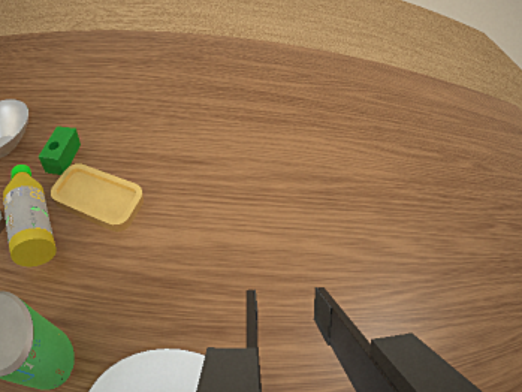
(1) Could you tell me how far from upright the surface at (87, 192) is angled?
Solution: 90 degrees
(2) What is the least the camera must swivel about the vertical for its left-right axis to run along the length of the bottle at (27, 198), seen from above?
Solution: 57 degrees
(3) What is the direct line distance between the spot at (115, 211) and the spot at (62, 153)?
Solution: 12.1cm
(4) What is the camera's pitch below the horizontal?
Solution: 51 degrees
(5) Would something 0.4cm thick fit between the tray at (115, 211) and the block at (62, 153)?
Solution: yes
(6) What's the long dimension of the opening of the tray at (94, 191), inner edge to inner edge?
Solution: 10.7cm
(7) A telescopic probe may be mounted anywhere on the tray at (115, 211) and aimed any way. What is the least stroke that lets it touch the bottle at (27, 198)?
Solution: 1.0cm
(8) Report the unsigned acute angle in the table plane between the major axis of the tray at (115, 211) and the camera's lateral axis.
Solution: 15 degrees
